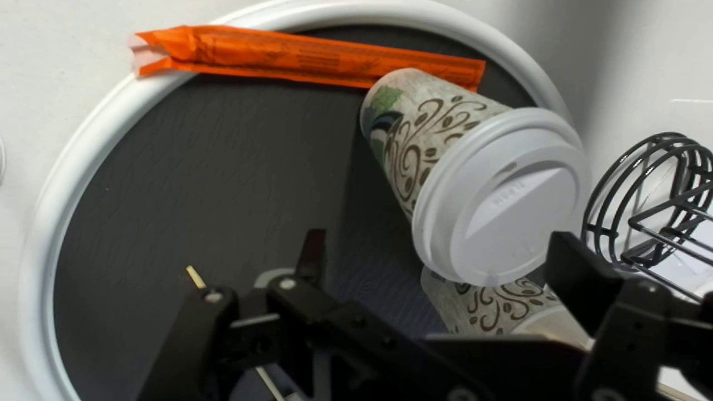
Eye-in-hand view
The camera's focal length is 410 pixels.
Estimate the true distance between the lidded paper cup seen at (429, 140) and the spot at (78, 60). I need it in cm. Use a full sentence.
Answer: The lidded paper cup seen at (429, 140) and the spot at (78, 60) are 19.3 cm apart.
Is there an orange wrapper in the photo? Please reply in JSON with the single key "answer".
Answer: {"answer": "yes"}
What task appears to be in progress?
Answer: The gripper appears to be handling disposable items, such as paper cups, on a round, dark surface with a white rim.
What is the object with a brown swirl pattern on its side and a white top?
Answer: It is a disposable paper cup with a white lid.
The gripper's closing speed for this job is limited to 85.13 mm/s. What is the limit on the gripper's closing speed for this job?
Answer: The gripper's closing speed is limited to 85.13 mm/s.
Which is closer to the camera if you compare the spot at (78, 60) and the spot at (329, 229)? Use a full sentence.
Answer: Between the spot at (78, 60) and the spot at (329, 229), the lens is nearest to the spot at (78, 60).
